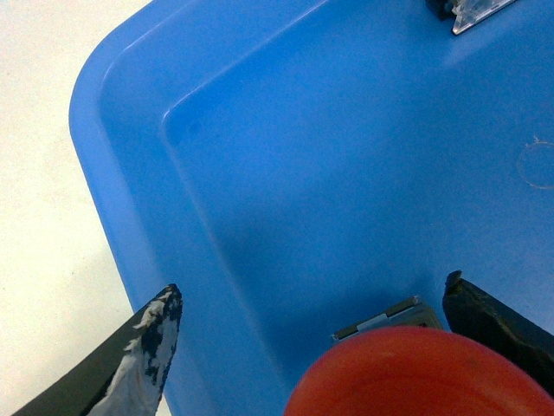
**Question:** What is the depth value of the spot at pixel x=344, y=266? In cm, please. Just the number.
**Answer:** 12.2

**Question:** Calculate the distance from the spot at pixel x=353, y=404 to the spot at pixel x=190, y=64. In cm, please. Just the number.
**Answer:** 14.0

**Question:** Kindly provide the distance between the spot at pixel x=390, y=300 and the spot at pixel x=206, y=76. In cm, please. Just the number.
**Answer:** 11.9

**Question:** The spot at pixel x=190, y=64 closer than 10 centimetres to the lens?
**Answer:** No.

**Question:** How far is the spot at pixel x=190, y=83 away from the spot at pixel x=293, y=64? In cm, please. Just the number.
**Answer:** 4.5

